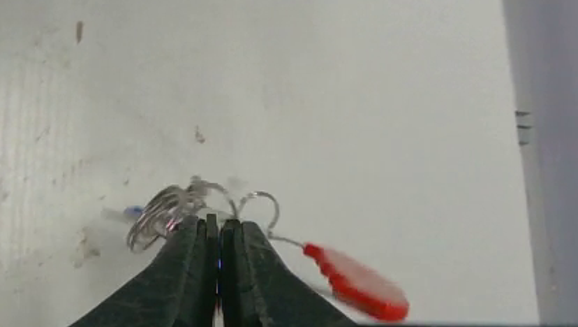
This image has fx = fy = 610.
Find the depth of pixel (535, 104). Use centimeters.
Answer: 54.1 cm
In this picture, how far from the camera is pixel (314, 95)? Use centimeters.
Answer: 41.5 cm
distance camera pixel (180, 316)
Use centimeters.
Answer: 9.0 cm
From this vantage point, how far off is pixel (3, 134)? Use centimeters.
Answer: 30.6 cm
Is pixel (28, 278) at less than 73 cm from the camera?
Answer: yes
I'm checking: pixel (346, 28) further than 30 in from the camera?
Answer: no
